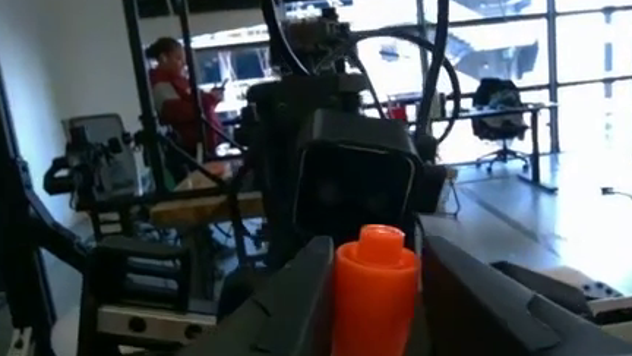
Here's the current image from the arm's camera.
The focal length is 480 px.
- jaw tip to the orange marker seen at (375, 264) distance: 12 millimetres
